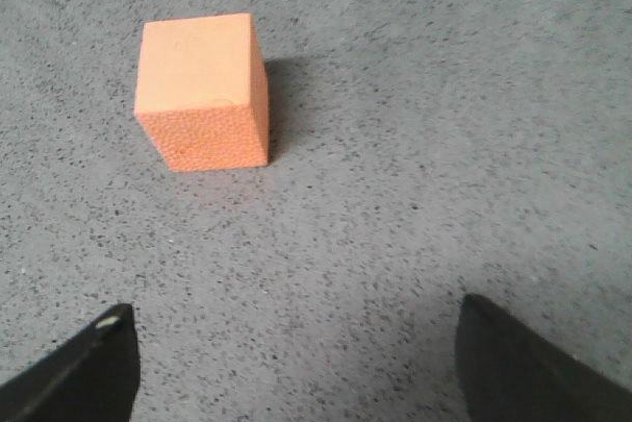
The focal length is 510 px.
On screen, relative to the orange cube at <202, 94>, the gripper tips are lower.
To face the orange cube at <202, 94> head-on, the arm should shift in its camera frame up.
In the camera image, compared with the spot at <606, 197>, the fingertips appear lower.
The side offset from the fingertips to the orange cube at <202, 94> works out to 0.051 m left.
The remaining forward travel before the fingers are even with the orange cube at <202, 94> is 0.163 m.
